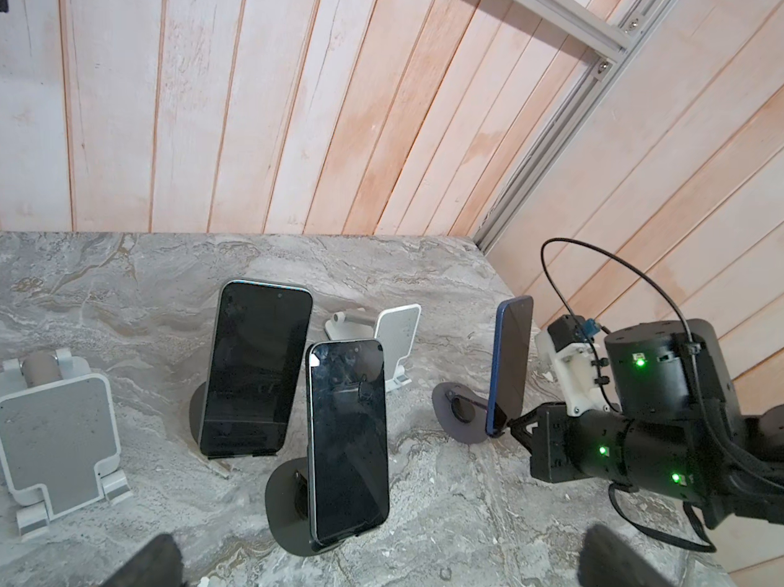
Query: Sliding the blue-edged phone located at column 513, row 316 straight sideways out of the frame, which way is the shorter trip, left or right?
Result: Right
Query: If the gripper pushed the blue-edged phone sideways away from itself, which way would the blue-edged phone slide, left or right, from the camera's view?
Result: Right
